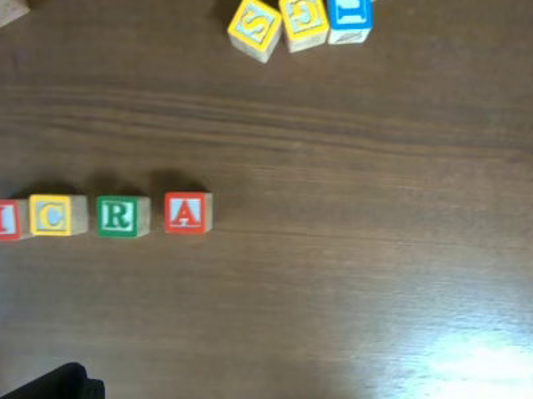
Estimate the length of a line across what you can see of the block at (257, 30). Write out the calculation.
Real size: about 3.5 cm
Opposite edges: (234, 17), (277, 41)
Size in pixels = sqrt((277 - 234)^2 + (41 - 17)^2) = 49 px
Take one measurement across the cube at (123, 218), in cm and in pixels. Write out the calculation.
Real size: about 3.1 cm
Opposite edges: (123, 196), (123, 237)
Size in pixels = 237 - 196 = 41 px
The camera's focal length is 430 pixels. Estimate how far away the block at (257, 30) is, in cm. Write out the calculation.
Distance = focal length * real size / size in pixels = 430 * 3.5 / 49 = 30.7 cm
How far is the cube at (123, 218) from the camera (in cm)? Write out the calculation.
Distance = focal length * real size / size in pixels = 430 * 3.1 / 41 = 32.5 cm
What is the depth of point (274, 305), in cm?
36.7
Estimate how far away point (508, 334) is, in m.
0.379
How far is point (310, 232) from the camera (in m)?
0.361
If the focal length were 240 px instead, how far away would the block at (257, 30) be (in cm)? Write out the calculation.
Distance = focal length * real size / size in pixels = 240 * 3.5 / 49 = 17.1 cm
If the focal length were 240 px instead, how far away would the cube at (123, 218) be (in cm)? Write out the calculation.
Distance = focal length * real size / size in pixels = 240 * 3.1 / 41 = 18.1 cm
